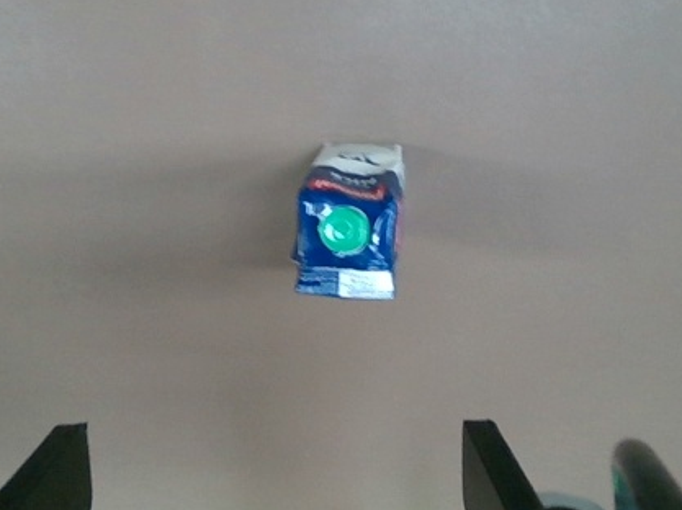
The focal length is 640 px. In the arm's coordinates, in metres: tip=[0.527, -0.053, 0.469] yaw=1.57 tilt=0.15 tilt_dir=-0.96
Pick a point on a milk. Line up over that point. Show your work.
Milk: at (347, 224)
Going straight down, the gripper lands at: (347, 209)
Gap right in the image ~ 0.000 m
Gap up in the image ~ -0.010 m
Image right, in the arm's axes = (cos(yaw), sin(yaw)) = (cos(1.57), sin(1.57)) = (0.001, 1.000)
Image up, in the arm's axes = (-sin(yaw), cos(yaw)) = (-1.000, 0.001)
Move = gap right * image right + gap up * image up = 0.000 * (0.001, 1.000) + (-0.010) * (-1.000, 0.001) = (0.010, 0.000) m
Target = tip + move = (0.527, -0.053) + (0.010, 0.000) = (0.537, -0.053) m
Length of the move = sqrt(0.010**2 + 0.000**2) = 0.010 m
Lined up already (within 0.02 m)? 0.010 < 0.02, so yes
